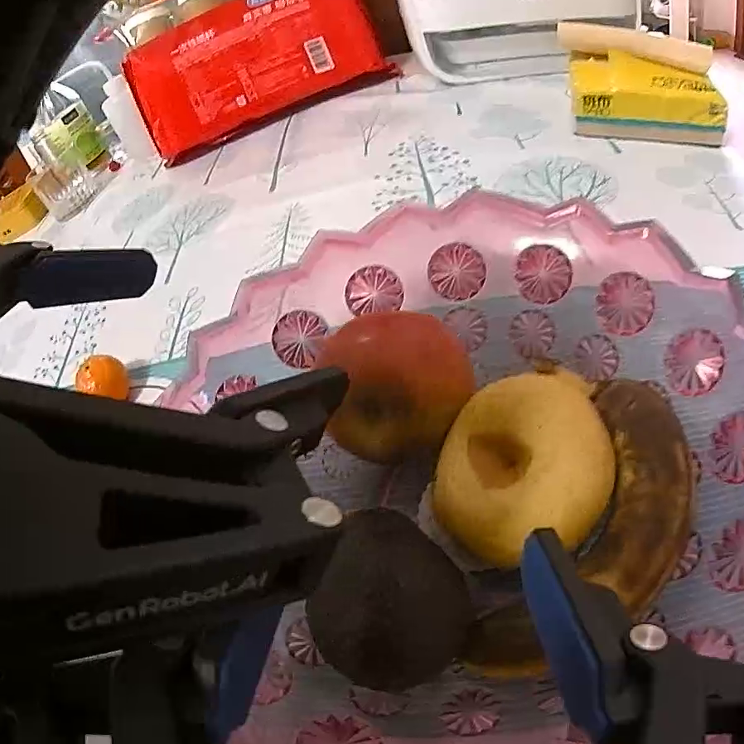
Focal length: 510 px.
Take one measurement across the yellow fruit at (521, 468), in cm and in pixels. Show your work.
Physical size ≈ 6.6 cm
Edges: (434, 496), (611, 440)
Apparent size = √((611 − 434)² + (496 − 440)²) = 186 px
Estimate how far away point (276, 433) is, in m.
0.10
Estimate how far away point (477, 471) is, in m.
0.17
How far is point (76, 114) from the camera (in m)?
0.53
